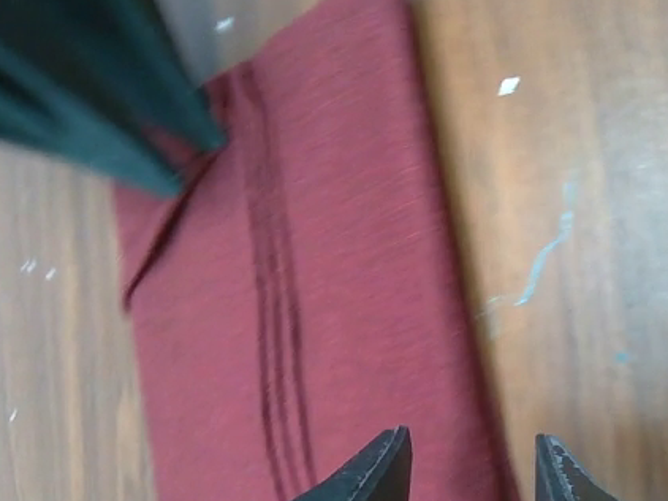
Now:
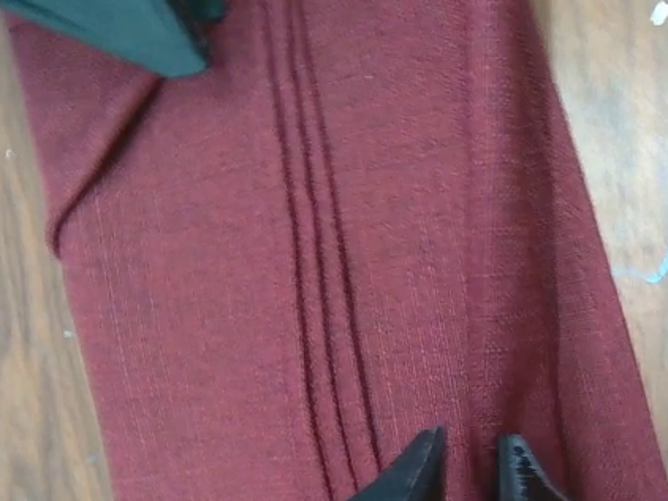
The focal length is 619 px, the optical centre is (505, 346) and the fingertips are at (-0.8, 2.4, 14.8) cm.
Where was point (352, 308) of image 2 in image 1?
[300, 353]
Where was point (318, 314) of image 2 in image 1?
[274, 359]
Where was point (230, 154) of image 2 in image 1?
[228, 243]
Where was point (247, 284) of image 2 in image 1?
[235, 337]
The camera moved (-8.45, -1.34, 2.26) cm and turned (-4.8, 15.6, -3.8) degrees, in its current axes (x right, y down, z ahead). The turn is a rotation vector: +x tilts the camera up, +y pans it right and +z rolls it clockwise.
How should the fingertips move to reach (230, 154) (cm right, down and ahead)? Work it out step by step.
Same point in image 1: (228, 243)
Lens distortion: small
Without the rotation = (228, 243) rotated by (4.8, -15.6, 3.8) degrees = (-7, 135)
Disparity in x = -7 − 230 = -237 px
Pixels from centre = -7 − 505 = -512 px
Depth = (focal length × move right − pixels from centre × move ahead) ÷ disparity = (619 × (-8.45) − (-512) × 2.26) ÷ (-237) = (-5230.55 − (-1157.12)) ÷ (-237) = -4073.43 ÷ (-237) = 17.2 cm
Right of the camera = (x − centre x) × depth ÷ focal length = (230 − 505) × 17.2 ÷ 619 = -7.6 cm
Down from the camera = (y − centre y) × depth ÷ focal length = (154 − 346) × 17.2 ÷ 619 = -5.3 cm
From the fingertips = (right, down, depth) − fingertips = (-7.6, -5.3, 17.2) − (-0.8, 2.4, 14.8) = (-6.8, -7.7, 2.4) cm
Would closing now pinch that exact spot? no
